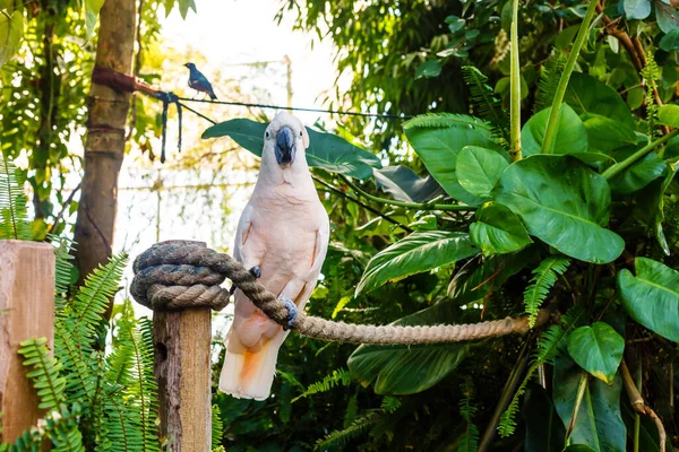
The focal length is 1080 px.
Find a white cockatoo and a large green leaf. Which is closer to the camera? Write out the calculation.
White cockatoo: at (274, 254), depth ~ 185.7 cm
Large green leaf: at (316, 151), depth ~ 230.8 cm
Compare the depths: 185.7 < 230.8
Closer: white cockatoo
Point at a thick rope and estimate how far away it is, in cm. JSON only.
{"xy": [212, 268], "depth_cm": 155.0}
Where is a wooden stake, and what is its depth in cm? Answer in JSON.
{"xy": [183, 377], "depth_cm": 152.5}
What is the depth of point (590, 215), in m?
2.049
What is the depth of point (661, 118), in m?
2.109
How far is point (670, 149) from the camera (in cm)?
217.1
